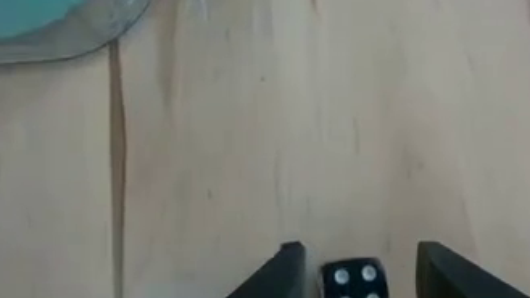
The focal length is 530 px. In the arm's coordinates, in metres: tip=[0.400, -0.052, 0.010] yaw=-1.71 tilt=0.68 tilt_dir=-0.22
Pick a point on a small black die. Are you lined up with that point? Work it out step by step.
Small black die: pixel (355, 292)
Going straight down, the gripper lands at: (367, 280)
Error right in the image ≈ -0.003 m
Error up in the image ≈ -0.002 m
Image right, in the arm's axes = (cos(yaw), sin(yaw)) = (cos(-1.71), sin(-1.71)) = (-0.139, -0.990)
Image up, in the arm's axes = (-sin(yaw), cos(yaw)) = (0.990, -0.139)
Move = error right · image right + error up · image up = -0.003 · (-0.139, -0.990) + (-0.002) · (0.990, -0.139) = (-0.002, 0.003) m
New position = tip + move = (0.400, -0.052) + (-0.002, 0.003) = (0.398, -0.049) m
Length of the move = √((-0.002)² + 0.003²) = 0.004 m
Lined up (within 0.02 m)? 0.004 < 0.02, so yes
